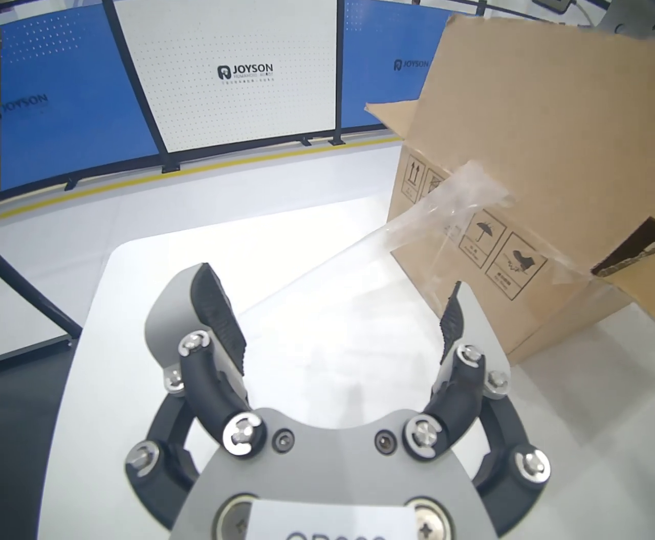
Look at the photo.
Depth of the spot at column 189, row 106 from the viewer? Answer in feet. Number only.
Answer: 5.7
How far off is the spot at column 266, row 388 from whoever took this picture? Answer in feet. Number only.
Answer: 0.8
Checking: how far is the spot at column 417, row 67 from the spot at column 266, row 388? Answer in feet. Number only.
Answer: 9.9
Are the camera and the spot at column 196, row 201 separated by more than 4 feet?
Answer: Yes
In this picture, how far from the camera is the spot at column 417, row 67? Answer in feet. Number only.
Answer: 7.4
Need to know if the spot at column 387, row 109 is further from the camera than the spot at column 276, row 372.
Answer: Yes
